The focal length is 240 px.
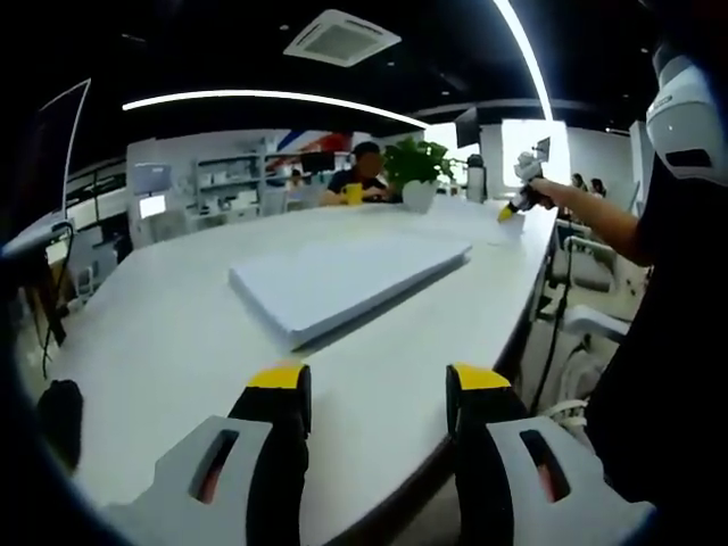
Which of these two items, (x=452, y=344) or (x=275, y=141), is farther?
(x=275, y=141)

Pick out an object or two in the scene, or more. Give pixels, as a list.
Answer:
- white table (171, 341)

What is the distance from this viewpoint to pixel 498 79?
2.881 meters

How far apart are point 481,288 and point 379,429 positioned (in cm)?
20.3

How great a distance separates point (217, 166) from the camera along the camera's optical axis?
4.013m

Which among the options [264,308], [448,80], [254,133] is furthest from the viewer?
[254,133]

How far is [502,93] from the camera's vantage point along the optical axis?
3.443 metres

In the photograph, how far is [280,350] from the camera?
16.6 cm

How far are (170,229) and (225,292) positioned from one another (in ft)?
7.989

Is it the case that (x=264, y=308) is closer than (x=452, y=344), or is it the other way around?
(x=452, y=344)

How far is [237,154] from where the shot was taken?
4251 millimetres

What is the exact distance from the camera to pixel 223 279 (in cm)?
31.5

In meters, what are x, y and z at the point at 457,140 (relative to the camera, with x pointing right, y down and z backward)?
(0.893, -1.361, -2.227)

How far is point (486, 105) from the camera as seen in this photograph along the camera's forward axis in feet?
13.082

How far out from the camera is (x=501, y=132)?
4.588 m

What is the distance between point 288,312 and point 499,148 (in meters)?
6.210

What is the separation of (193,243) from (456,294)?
2.627 ft

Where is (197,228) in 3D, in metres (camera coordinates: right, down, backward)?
(-1.971, -0.429, -2.111)
